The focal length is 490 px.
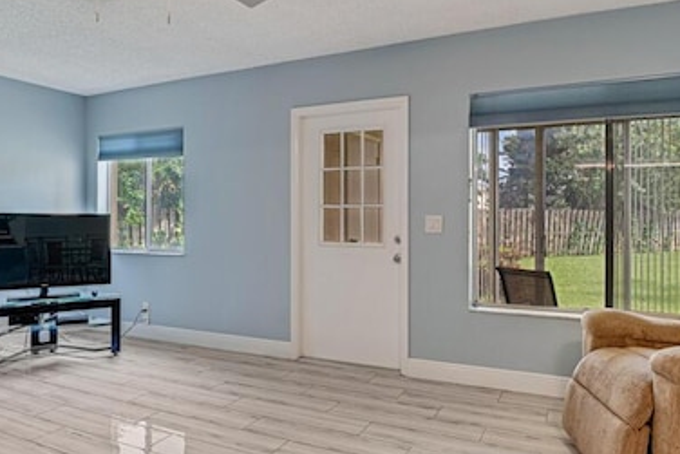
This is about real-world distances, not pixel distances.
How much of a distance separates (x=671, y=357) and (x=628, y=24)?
2.05 meters

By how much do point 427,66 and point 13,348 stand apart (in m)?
4.21

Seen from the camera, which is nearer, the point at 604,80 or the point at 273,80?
the point at 604,80

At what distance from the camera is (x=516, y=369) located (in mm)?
3247

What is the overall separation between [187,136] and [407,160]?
214 cm

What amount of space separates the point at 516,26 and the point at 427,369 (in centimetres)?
243

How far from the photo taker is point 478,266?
345cm

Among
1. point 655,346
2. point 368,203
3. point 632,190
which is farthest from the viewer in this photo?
point 368,203

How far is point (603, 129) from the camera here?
3098mm

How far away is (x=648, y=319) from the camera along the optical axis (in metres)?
2.61

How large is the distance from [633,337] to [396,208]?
5.66 feet

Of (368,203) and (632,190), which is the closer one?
(632,190)

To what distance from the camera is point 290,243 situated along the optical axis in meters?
4.03

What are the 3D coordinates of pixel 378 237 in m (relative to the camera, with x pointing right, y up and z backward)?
(0.31, -0.08, -3.79)

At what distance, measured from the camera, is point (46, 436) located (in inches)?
105

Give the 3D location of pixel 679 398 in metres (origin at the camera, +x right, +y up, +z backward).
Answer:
(1.31, -0.66, -1.89)

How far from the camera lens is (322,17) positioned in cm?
308

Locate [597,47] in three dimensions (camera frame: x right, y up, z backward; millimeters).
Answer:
(1611, 1119, -2972)

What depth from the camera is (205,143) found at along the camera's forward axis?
441 centimetres

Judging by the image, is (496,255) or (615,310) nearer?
(615,310)

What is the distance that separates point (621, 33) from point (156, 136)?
3.92 metres

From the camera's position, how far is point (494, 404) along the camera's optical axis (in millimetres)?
3033

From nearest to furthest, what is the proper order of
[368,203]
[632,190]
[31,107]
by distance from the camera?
[632,190], [368,203], [31,107]
